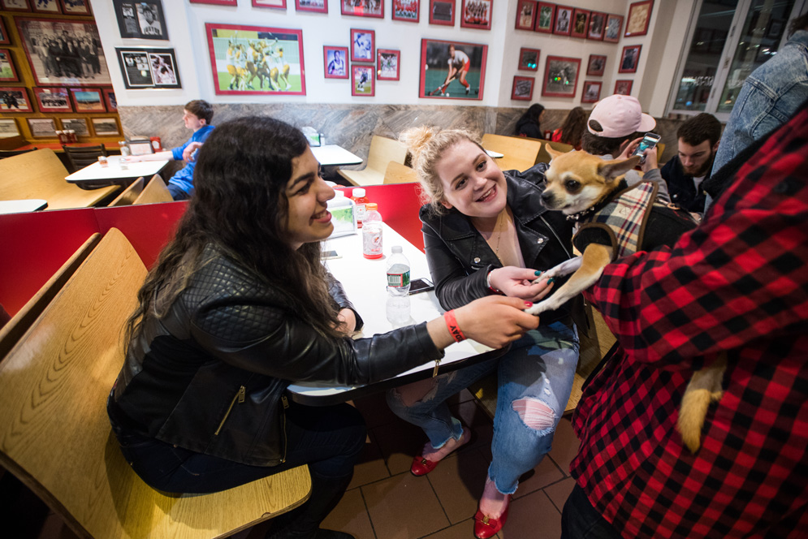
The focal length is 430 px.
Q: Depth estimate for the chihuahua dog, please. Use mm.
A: Roughly 705 millimeters
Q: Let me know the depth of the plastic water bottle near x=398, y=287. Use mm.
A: Roughly 1094 millimeters
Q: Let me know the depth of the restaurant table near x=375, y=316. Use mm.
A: Roughly 1056 millimeters
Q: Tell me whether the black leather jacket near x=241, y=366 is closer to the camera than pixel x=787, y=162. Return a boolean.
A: False
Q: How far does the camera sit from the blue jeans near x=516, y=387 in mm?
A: Roughly 1042 millimeters
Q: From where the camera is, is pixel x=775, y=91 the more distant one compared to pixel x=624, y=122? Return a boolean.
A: False
